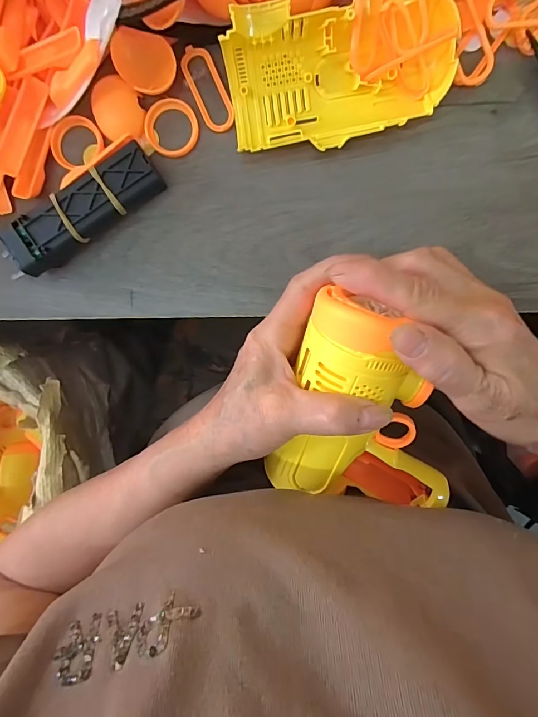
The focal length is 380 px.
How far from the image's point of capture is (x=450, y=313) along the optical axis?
0.571ft

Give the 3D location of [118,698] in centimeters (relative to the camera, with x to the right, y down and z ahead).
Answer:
(-5.1, 11.6, 13.1)

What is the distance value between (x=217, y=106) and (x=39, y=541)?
304 mm

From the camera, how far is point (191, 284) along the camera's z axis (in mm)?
270

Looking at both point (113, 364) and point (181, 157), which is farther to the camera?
point (113, 364)

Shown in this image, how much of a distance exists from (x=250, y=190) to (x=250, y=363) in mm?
126

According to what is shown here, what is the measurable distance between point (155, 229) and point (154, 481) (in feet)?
0.55

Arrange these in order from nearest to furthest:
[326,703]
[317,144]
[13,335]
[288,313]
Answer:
[326,703] → [288,313] → [317,144] → [13,335]

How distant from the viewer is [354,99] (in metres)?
0.25

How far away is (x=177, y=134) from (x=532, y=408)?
0.26 meters

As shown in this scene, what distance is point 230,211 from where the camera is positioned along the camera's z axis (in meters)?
0.26

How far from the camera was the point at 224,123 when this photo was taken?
0.26 metres

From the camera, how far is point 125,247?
0.887 feet

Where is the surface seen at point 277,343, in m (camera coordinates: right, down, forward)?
(0.004, -0.008, 0.209)

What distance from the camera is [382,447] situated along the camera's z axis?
0.781ft

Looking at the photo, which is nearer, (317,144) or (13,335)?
(317,144)

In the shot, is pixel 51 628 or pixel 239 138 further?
pixel 239 138

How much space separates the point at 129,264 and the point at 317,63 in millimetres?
178

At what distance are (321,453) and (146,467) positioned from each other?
4.16 inches

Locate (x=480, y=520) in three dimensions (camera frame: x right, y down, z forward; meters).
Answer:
(0.107, 0.082, 0.195)

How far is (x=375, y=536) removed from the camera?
17.7 centimetres

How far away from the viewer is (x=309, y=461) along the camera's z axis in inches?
8.77

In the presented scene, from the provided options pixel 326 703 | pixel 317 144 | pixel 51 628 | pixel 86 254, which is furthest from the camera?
pixel 86 254
